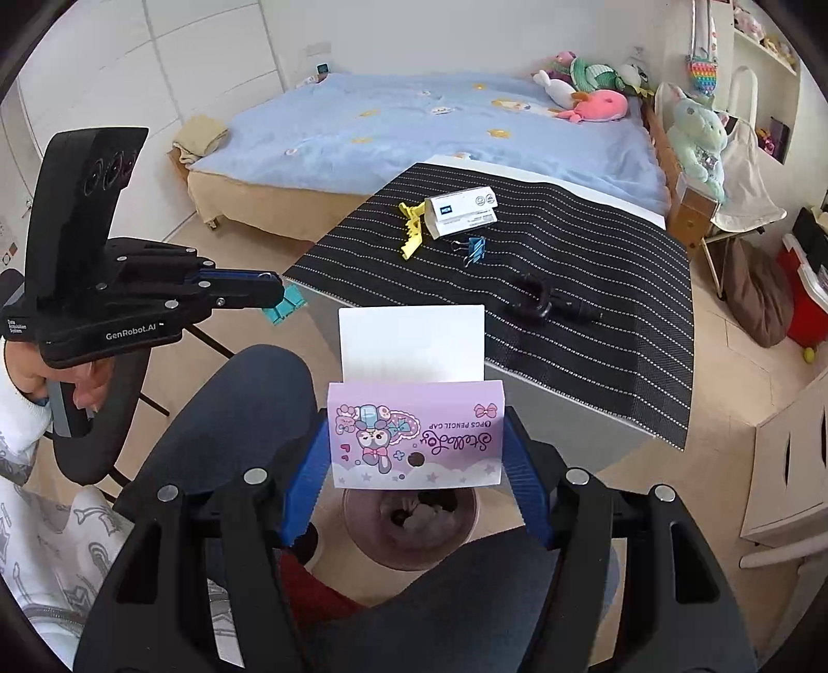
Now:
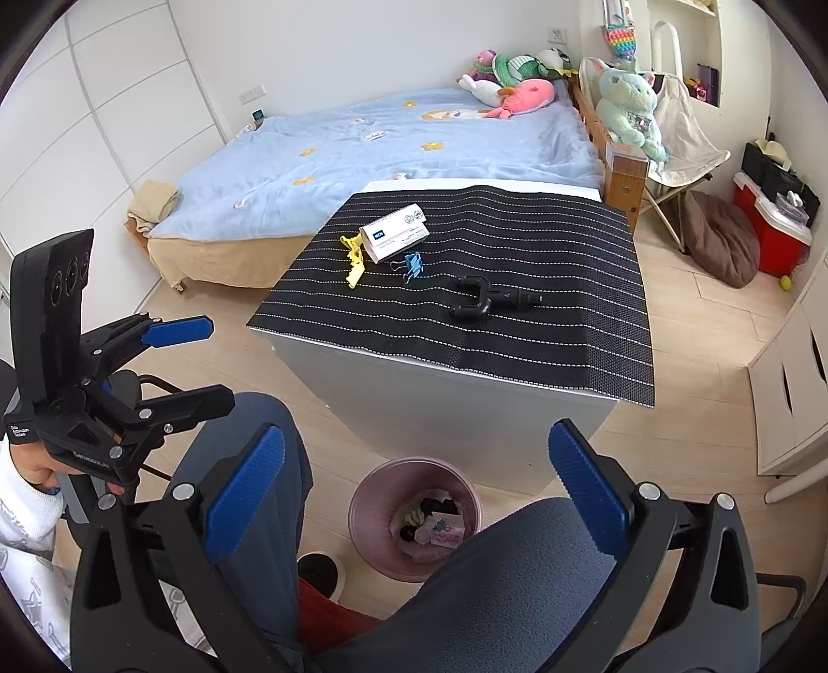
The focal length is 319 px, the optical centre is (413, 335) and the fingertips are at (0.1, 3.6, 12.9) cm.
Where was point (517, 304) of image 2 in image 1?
[576, 315]
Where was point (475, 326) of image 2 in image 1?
[531, 328]
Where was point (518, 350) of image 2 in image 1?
[570, 363]
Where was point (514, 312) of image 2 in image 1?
[572, 323]
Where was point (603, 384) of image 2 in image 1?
[645, 417]
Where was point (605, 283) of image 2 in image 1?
[660, 314]
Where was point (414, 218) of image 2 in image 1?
[485, 201]
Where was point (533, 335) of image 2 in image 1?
[586, 351]
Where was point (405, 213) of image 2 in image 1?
[478, 194]
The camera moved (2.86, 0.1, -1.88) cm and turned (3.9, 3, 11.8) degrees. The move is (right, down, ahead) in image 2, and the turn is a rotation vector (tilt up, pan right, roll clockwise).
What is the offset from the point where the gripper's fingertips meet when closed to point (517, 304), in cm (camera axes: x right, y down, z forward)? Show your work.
Same point in image 1: (576, 315)
Lens distortion: too large to triangulate
Estimated depth ≈ 27.5 cm
Right of the camera ≈ 9.3 cm
Down from the camera ≈ -2.8 cm
From the fingertips = (right, down, depth) − fingertips = (9.3, -2.8, 27.5) − (0.1, 3.6, 12.9) = (9.2, -6.4, 14.6) cm
If I closed now, would that point be between the fingertips? no
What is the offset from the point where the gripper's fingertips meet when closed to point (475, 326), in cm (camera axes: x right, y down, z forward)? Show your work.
Same point in image 1: (531, 328)
Lens distortion: too large to triangulate
Estimated depth ≈ 27.8 cm
Right of the camera = (x − centre x) × depth / focal length = (475 − 413) × 27.8 / 319 = 5.4 cm
Down from the camera = (y − centre y) × depth / focal length = (326 − 335) × 27.8 / 319 = -0.8 cm
From the fingertips = (right, down, depth) − fingertips = (5.4, -0.8, 27.8) − (0.1, 3.6, 12.9) = (5.3, -4.4, 14.9) cm
If I closed now, would that point be between the fingertips? no
